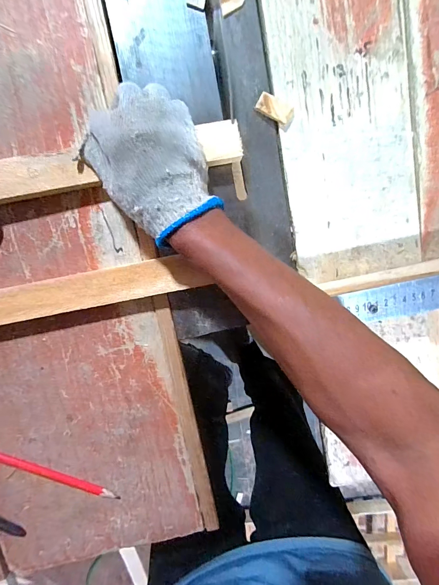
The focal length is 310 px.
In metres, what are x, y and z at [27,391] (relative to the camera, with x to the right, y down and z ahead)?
(-0.217, 0.111, 0.350)

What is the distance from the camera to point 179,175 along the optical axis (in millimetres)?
270

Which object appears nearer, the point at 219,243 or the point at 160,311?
the point at 219,243

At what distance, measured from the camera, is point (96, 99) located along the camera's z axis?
31.4 centimetres

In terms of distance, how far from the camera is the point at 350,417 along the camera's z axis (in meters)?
0.223

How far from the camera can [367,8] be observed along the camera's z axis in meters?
0.323

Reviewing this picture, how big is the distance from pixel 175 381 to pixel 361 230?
0.274 m

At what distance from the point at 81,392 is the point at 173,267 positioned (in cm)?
18.2

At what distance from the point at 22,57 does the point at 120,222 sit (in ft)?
0.602

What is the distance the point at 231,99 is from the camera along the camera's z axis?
1.082 ft

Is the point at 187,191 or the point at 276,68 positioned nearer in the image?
the point at 187,191

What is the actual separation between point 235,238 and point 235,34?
0.229 m

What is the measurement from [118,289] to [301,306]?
189 mm

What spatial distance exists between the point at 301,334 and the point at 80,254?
24.5 cm

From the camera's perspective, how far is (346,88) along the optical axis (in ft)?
1.088

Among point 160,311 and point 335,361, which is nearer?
point 335,361

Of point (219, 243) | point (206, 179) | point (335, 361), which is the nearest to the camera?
point (335, 361)

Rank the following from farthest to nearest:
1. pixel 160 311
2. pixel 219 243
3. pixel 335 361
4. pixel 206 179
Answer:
pixel 160 311 → pixel 206 179 → pixel 219 243 → pixel 335 361

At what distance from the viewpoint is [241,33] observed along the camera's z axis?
323 millimetres

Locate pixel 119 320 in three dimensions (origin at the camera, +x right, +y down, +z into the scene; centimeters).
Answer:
(-11.0, 3.1, 34.3)

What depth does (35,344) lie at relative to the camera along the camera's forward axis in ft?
1.124

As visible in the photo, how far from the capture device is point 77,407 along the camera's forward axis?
14.01 inches

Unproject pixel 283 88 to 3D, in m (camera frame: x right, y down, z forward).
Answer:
(0.068, -0.215, 0.328)
